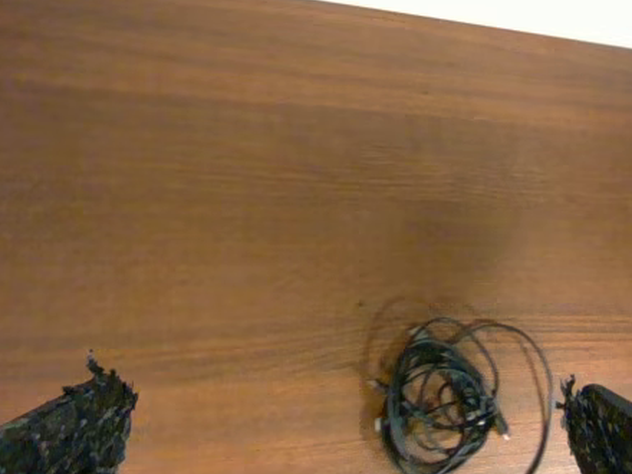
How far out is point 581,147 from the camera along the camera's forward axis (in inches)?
22.19

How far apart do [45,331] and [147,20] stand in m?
0.323

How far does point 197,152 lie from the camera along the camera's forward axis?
1.525 feet

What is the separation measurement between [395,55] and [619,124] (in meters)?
0.322

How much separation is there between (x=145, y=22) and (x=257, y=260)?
0.920 feet

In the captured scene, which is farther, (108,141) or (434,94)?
(434,94)

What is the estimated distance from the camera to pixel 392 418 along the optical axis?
40.6 centimetres

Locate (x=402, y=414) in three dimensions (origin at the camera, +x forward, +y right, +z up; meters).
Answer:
(0.417, 0.079, -0.162)

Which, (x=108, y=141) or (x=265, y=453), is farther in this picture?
(x=108, y=141)

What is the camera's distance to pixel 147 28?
0.500 m

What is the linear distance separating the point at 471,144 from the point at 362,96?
0.138 metres

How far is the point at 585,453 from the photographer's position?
8.8cm

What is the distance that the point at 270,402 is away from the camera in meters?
0.403

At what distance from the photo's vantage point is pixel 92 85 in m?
0.467

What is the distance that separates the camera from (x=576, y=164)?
55.2 centimetres

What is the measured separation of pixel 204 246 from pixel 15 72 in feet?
0.789

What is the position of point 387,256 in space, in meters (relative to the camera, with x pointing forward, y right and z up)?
(0.466, 0.072, -0.020)

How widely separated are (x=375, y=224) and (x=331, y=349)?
134mm

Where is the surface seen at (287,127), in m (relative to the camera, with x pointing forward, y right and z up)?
(0.493, -0.028, 0.115)

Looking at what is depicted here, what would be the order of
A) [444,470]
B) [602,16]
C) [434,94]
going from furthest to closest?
[602,16], [434,94], [444,470]

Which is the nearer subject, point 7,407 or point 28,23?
point 7,407

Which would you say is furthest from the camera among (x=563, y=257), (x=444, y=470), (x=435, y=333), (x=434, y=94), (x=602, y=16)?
(x=602, y=16)

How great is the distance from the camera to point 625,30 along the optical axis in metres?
0.613
